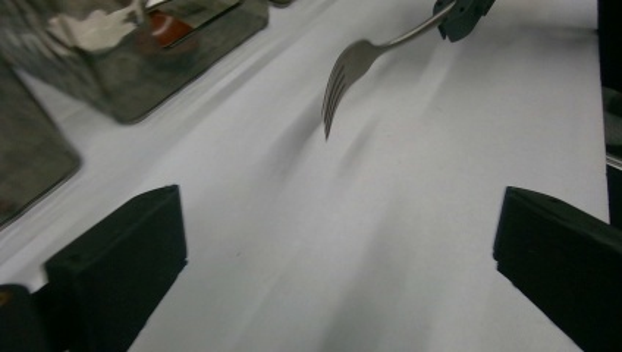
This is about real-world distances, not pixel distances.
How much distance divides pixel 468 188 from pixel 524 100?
0.106 m

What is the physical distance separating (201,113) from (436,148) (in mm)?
149

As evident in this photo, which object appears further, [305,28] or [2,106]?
[305,28]

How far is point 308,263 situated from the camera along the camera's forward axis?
5.88 inches

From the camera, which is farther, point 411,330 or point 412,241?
point 412,241

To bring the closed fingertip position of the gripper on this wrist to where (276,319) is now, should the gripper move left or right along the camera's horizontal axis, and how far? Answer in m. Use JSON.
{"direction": "left", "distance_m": 0.024}

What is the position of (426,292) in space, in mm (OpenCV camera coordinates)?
(53, 54, 146)

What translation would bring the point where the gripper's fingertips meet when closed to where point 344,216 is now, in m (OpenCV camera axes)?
(0.007, 0.013, 0.052)

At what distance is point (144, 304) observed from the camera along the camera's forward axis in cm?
6.8

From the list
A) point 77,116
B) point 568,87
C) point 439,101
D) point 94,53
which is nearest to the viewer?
point 94,53

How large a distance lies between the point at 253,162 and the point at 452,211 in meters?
0.114

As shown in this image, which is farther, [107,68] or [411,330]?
[107,68]

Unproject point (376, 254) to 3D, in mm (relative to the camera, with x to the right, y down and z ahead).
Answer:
(32, 38, 155)

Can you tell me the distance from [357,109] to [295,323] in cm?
13.9

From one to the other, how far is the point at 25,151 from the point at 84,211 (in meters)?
0.035

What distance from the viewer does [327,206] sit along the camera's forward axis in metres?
0.168

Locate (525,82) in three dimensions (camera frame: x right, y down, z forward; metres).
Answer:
(0.169, -0.073, 0.248)

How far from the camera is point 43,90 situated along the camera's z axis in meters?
0.200

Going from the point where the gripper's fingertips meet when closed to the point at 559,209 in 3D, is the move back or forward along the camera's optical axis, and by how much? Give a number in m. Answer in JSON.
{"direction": "back", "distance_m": 0.041}

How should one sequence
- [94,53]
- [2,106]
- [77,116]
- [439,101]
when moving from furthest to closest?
[439,101]
[77,116]
[94,53]
[2,106]

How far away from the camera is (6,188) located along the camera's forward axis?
0.458 ft

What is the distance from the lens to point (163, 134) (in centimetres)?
18.7

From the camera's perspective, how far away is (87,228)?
0.150 metres

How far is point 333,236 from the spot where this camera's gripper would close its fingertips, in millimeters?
50

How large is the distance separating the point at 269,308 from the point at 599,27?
0.407 meters

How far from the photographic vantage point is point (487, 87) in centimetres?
24.1

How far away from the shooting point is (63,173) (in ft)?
0.527
